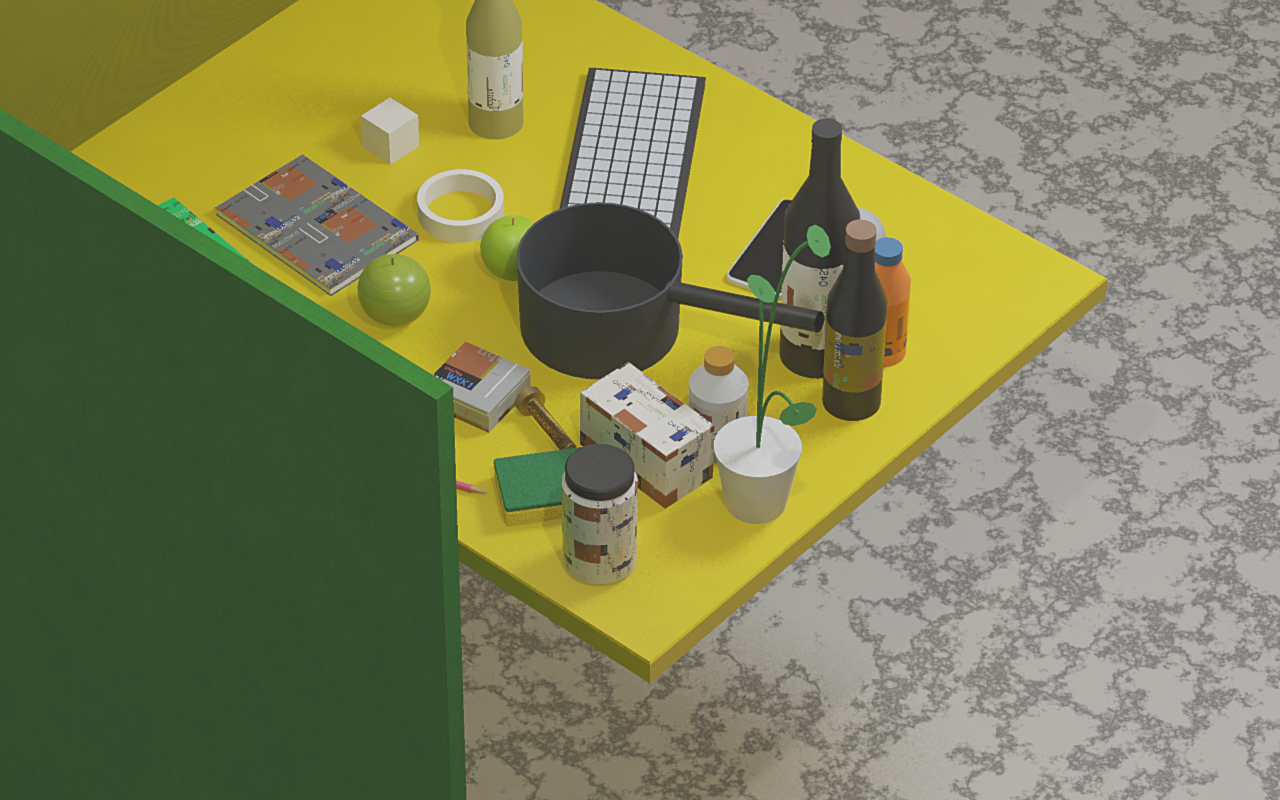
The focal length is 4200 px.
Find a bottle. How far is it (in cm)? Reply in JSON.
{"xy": [855, 331], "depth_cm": 416.7}
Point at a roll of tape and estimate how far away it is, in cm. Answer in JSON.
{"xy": [454, 185], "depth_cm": 449.9}
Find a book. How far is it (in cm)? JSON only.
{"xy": [315, 224], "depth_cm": 444.9}
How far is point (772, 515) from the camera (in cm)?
413.9
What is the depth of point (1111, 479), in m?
5.179
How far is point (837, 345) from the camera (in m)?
4.189
